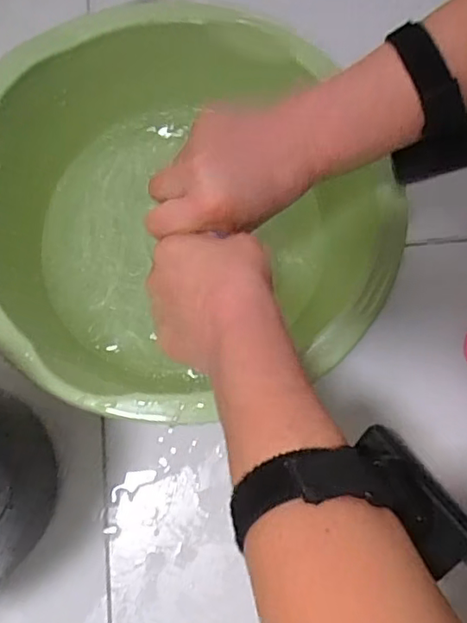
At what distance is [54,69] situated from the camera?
473 millimetres

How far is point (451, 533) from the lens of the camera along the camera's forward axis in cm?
26.4

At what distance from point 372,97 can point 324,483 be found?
0.744 feet

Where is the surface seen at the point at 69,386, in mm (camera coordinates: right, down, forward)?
(-123, 55, 420)

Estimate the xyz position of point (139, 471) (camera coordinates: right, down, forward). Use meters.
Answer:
(-0.092, 0.156, 0.556)

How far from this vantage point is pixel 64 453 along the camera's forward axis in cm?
55.9

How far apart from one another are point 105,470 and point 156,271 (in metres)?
0.288

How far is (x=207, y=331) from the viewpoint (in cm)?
31.9

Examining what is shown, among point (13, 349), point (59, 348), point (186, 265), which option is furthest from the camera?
point (59, 348)

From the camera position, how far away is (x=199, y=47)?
49.1cm

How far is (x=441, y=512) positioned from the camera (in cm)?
26.7

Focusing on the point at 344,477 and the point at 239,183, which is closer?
the point at 344,477

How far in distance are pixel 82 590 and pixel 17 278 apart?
29.9 centimetres

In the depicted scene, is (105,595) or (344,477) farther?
(105,595)

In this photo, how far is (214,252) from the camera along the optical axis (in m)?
0.335

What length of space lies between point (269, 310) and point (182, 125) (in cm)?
35.7

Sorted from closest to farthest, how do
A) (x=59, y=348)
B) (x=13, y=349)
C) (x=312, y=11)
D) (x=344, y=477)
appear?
(x=344, y=477) → (x=13, y=349) → (x=59, y=348) → (x=312, y=11)

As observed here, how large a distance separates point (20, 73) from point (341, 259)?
33.8 cm

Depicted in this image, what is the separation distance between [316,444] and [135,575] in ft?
1.215

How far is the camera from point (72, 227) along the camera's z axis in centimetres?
57.6

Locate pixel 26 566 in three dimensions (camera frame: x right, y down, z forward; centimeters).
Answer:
(-19.6, 24.0, 54.0)

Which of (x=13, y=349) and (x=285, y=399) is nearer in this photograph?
(x=285, y=399)

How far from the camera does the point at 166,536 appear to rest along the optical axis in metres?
0.549
